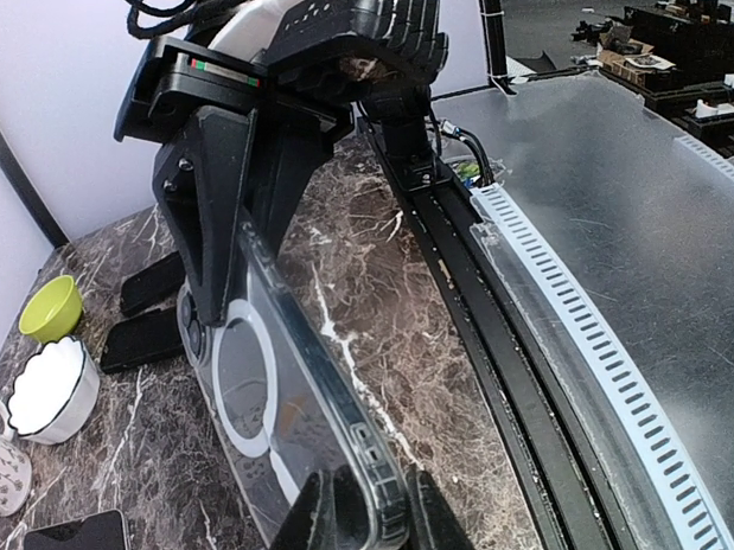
greater camera distance (the spot at pixel (465, 451), the spot at pixel (529, 286)) = The spot at pixel (529, 286)
less depth (the spot at pixel (522, 509) vs the spot at pixel (65, 286)) = The spot at pixel (522, 509)
the spot at pixel (529, 286) distance from the spot at pixel (65, 286) = 61.5cm
camera range to the spot at pixel (158, 415) = 34.7cm
d(the spot at pixel (522, 509), the spot at pixel (670, 39)) = 353.5cm
